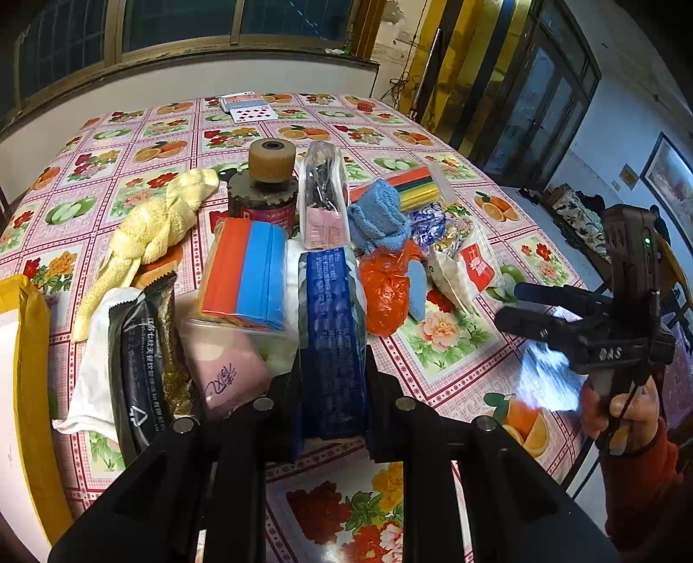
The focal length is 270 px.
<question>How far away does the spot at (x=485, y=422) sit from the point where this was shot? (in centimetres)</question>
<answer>6.4</answer>
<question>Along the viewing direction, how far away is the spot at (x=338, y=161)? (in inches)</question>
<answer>6.4</answer>
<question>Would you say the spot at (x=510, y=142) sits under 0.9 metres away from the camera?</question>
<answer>No</answer>
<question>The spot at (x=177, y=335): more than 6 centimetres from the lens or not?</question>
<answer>Yes</answer>
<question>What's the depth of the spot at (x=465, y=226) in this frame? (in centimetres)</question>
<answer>31.7</answer>
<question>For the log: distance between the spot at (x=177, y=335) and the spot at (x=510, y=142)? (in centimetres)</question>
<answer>327.1</answer>
